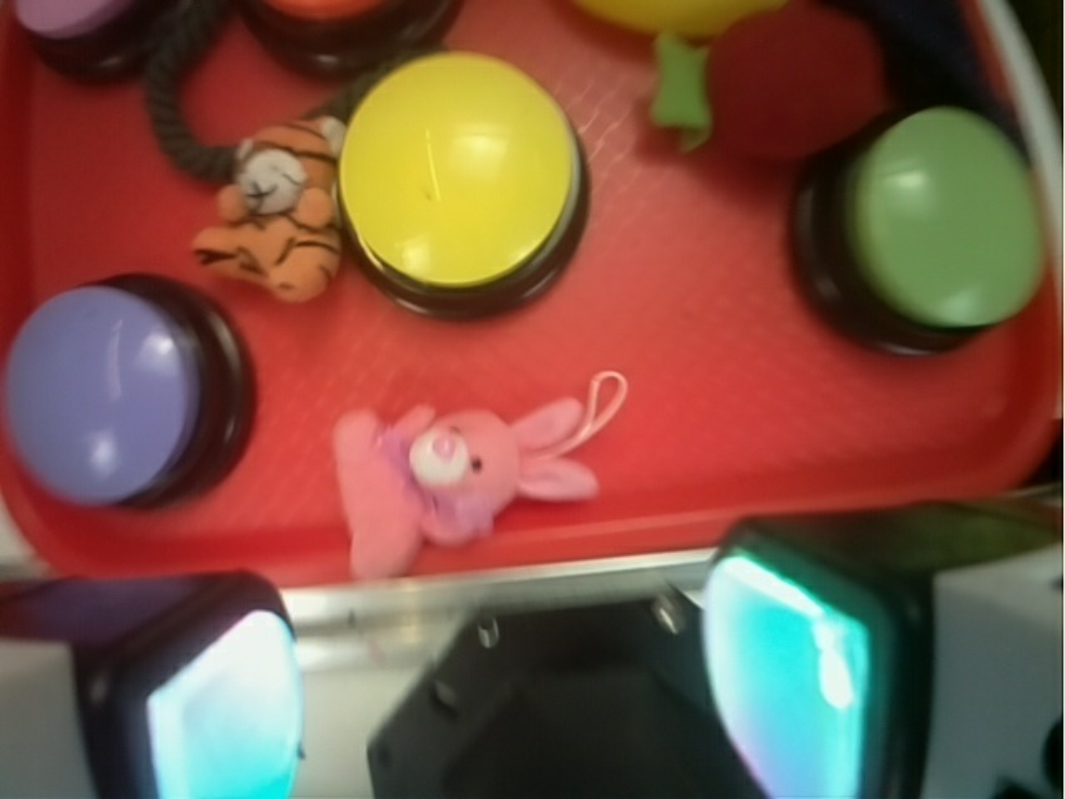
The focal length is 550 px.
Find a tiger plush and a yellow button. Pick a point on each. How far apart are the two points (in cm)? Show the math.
Tiger plush: at (275, 242), depth ≈ 17.6 cm
Yellow button: at (460, 157), depth ≈ 16.3 cm
Difference in the image plane ≈ 6.5 cm
Depth difference = 17.6 − 16.3 = 1.3 cm
Straight-line distance = √(difference in the image plane² + depth difference²) = √(6.5² + 1.3²) = 6.6 cm
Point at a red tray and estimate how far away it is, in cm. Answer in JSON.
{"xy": [756, 411], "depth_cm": 19.6}
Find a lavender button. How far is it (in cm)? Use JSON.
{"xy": [102, 367], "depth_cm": 17.2}
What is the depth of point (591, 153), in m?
0.197
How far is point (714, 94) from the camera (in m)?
0.171
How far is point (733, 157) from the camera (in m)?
0.194
